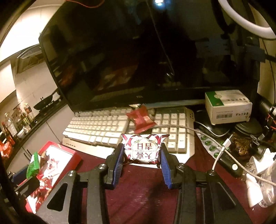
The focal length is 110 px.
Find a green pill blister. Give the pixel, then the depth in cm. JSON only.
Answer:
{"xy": [208, 143], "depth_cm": 18.0}

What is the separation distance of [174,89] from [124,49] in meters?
0.16

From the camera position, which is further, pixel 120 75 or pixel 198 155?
pixel 120 75

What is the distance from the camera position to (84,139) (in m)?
0.28

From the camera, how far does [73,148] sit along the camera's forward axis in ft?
0.93

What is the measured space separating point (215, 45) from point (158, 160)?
245mm

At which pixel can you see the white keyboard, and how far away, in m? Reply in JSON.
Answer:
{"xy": [96, 127], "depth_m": 0.296}

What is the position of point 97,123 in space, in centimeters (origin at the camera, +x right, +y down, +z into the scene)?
(-13.2, 1.4, 30.7)

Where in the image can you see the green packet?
[33,165]

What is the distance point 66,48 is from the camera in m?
0.22

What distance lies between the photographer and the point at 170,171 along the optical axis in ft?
0.23

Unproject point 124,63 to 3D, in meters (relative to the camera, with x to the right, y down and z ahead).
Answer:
(-0.039, -0.134, 0.234)

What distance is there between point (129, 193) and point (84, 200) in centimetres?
9.8

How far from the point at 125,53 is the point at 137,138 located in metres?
0.20

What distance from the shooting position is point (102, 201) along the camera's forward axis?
0.04 meters

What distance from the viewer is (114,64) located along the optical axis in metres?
0.24

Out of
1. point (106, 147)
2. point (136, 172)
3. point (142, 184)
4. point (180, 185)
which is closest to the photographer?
point (180, 185)

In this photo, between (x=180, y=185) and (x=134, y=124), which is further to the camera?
(x=134, y=124)

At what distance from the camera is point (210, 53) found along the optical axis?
15.7cm

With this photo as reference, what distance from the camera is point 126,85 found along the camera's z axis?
27.7 centimetres

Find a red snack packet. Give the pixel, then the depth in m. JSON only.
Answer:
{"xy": [141, 119], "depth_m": 0.231}
